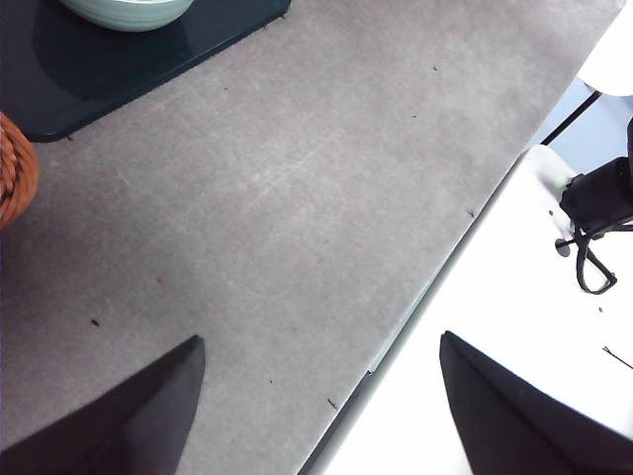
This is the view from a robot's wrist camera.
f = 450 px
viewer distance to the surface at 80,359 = 25.4 cm
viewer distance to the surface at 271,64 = 38.0 cm
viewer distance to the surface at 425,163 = 41.5 cm
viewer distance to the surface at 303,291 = 32.3 cm
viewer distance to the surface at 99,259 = 27.5 cm
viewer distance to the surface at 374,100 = 41.5 cm
